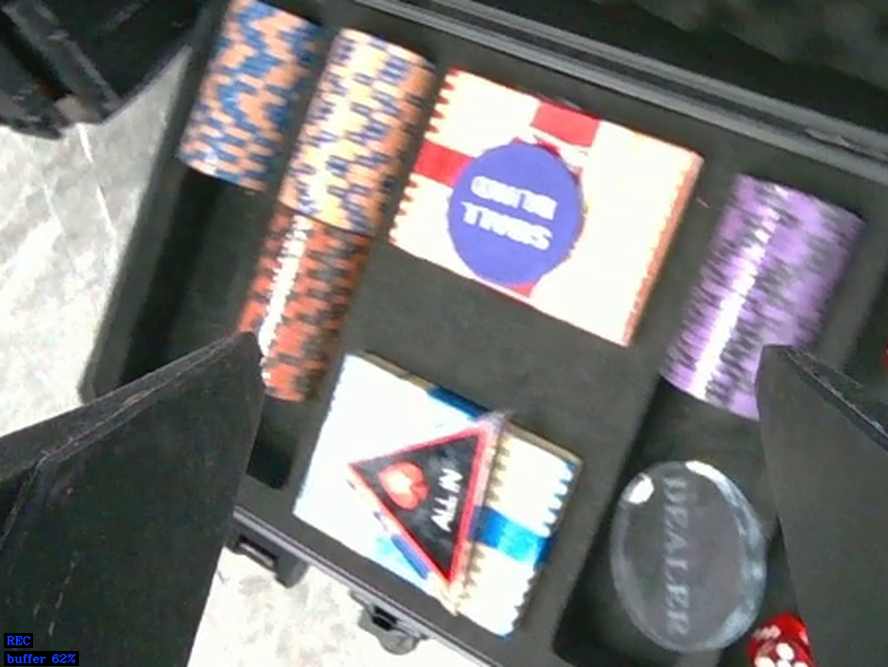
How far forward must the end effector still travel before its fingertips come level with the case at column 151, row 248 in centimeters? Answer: Around 14.3 cm
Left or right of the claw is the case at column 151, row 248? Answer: Left
